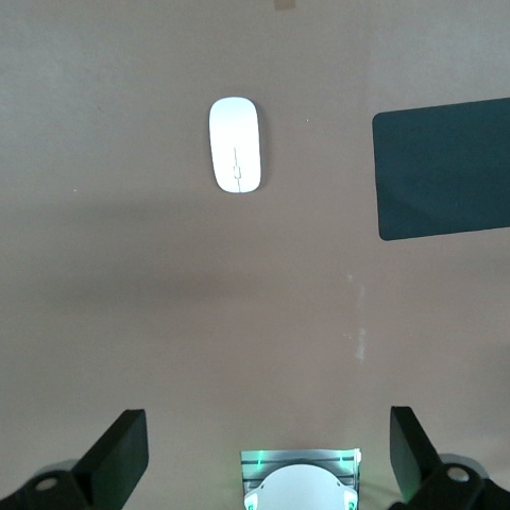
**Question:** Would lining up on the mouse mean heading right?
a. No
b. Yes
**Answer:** a

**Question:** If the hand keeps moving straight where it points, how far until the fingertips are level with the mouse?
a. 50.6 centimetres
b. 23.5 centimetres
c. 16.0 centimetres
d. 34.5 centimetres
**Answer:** d

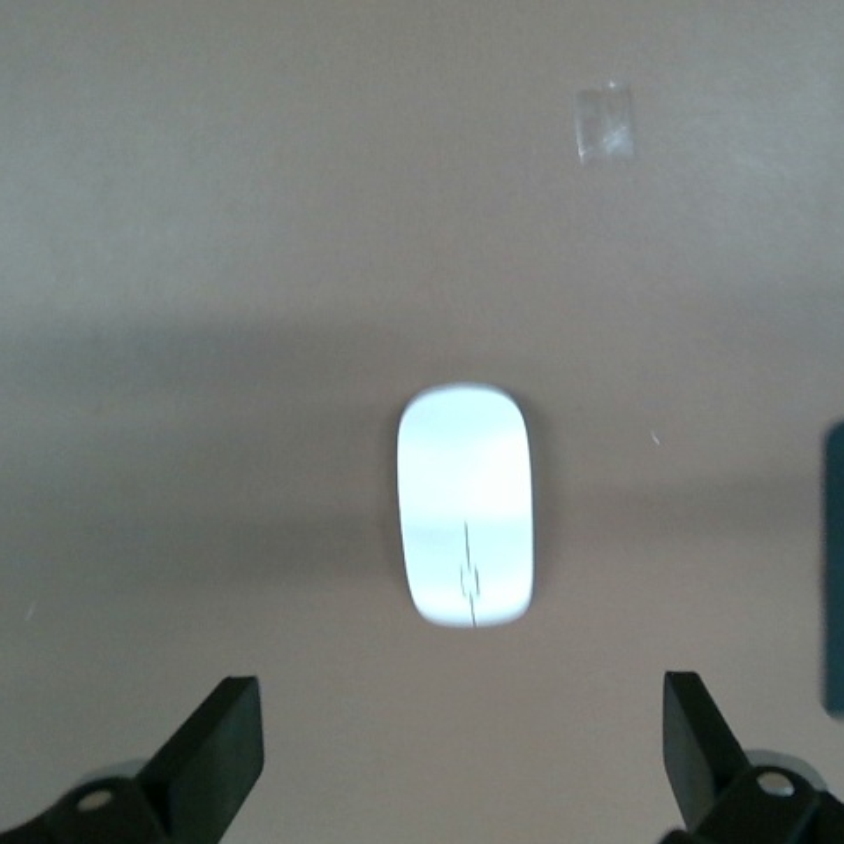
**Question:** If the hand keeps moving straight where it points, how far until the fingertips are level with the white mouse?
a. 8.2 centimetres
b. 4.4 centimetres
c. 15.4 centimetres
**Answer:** c

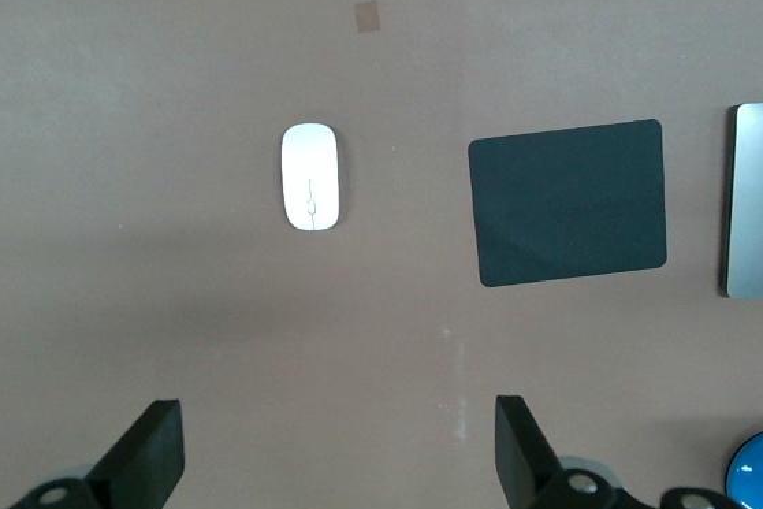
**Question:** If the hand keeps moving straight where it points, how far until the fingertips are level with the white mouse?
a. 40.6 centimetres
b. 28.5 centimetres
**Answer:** a

